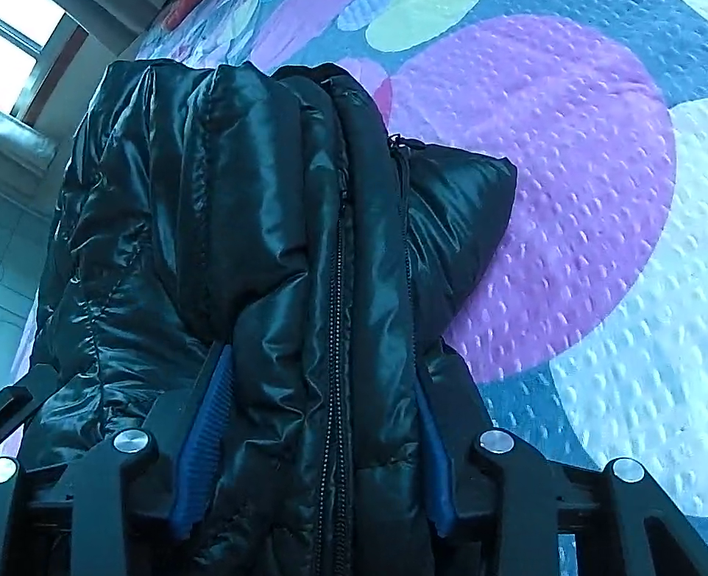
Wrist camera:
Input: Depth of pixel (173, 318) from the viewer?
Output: 14.4 cm
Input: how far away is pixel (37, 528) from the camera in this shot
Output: 6.1 cm
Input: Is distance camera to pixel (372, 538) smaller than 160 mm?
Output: yep
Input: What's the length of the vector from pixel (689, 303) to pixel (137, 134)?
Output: 19.1 cm
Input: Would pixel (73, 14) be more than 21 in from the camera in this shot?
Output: yep
